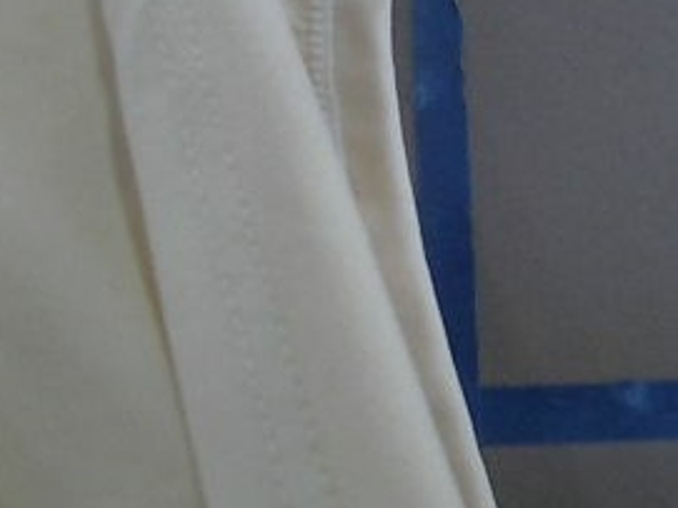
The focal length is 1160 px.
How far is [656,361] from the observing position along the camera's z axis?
199 millimetres

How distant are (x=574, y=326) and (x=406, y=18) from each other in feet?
0.232

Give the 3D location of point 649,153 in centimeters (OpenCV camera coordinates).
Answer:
(5.8, -1.9, 21.2)

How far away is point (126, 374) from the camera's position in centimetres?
20.4

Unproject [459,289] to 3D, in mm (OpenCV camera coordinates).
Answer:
(22, 6, 209)

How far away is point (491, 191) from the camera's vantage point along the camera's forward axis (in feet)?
0.703

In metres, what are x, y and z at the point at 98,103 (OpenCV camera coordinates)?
(-0.044, -0.028, 0.219)

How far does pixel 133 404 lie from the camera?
0.202m

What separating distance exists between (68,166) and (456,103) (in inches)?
2.86

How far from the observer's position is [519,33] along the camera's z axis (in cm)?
22.4

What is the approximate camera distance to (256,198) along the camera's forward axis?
0.625 ft

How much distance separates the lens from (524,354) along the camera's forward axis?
0.203m

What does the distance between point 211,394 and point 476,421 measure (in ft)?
0.154

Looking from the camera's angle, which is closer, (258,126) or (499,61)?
(258,126)

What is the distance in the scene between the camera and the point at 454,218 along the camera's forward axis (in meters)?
0.214

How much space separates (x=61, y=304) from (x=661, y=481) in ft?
0.354

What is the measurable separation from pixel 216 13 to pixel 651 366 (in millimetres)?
97

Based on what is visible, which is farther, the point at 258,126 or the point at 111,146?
the point at 111,146

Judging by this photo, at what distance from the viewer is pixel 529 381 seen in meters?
0.202

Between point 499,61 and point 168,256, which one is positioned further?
point 499,61
